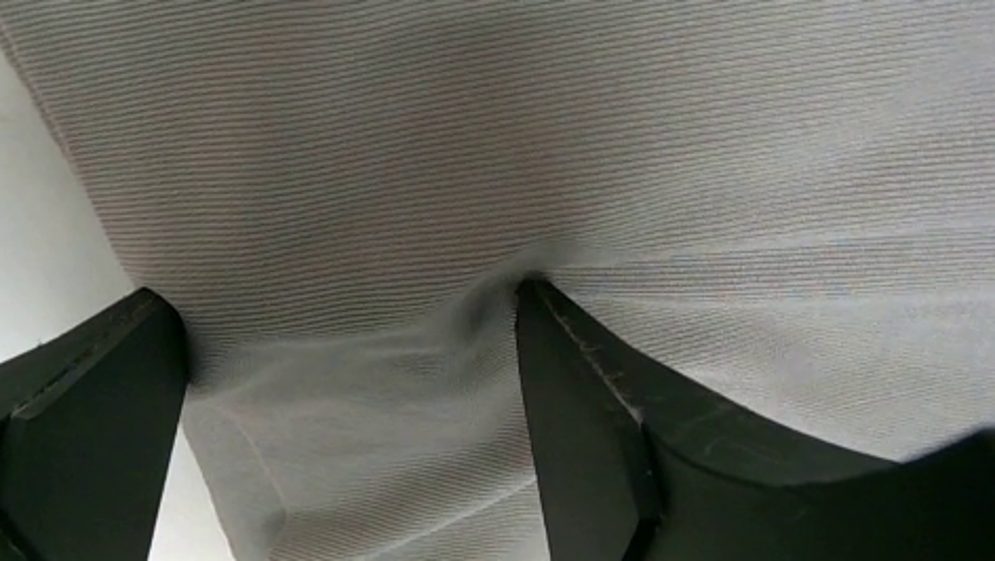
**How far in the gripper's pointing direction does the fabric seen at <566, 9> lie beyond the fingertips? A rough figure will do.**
0.01 m.

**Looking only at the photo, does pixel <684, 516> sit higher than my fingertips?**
No.

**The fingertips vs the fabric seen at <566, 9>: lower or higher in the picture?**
The fingertips are lower in the picture.

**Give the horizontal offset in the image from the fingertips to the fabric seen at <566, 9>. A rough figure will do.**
That's 0.03 m right.

